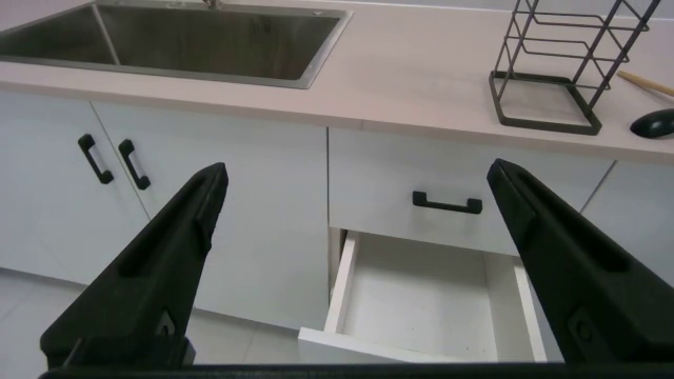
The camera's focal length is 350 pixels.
1. Could you work out the distance between the point at <380, 145> and the point at <571, 347>? Answer in centimeters. Tell me briefly.
Straight line: 41.2 cm.
2. Straight-line distance, the point at <155, 20> to the point at <140, 23>? Answer in centimeters. Tell me briefly.
Around 4.6 cm.
3. How far into the scene is the point at <140, 23>, counting from the camera? Answer in centimeters. Tell me briefly.
The point at <140, 23> sits about 88.4 cm away.
4. how far away is the point at <503, 100> from the camera in this shot
Answer in centimeters. Tell me briefly.
The depth is 48.5 cm.
5. Going by depth from the camera, is the point at <656, 33> the nearer one relative to the point at <380, 145>? True or false?
false
6. Along the viewing direction, how far away is the point at <155, 20>? Answer in centimeters. Tell me briefly.
It's 87.3 cm away.
7. Estimate how far from the lens the point at <458, 265> is. Answer in centimeters. Tell me briefly.
Maybe 76.6 cm.
